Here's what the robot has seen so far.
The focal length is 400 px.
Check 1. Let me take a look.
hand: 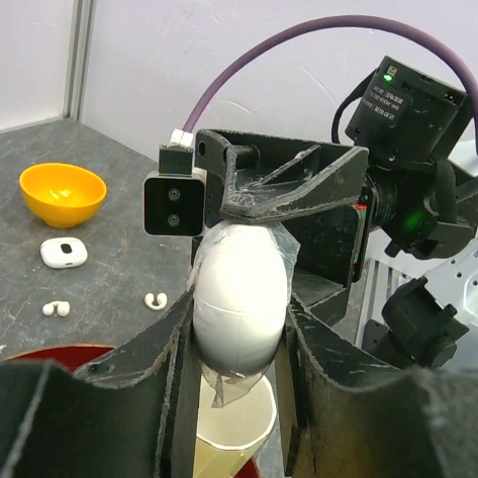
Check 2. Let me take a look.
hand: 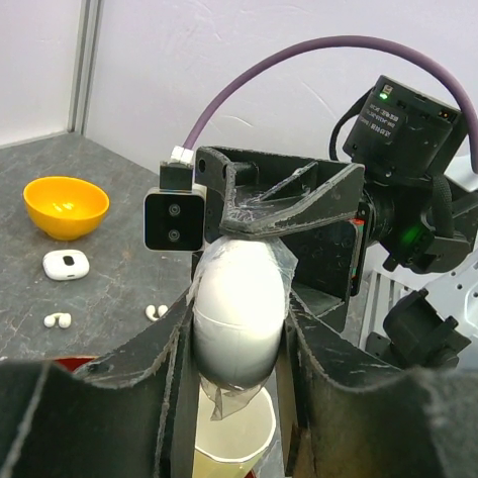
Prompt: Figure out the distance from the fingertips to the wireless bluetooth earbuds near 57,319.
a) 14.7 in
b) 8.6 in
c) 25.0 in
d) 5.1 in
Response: a)

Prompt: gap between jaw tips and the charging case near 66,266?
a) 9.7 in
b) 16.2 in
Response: b)

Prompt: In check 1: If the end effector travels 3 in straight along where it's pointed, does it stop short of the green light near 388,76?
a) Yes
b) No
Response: a)

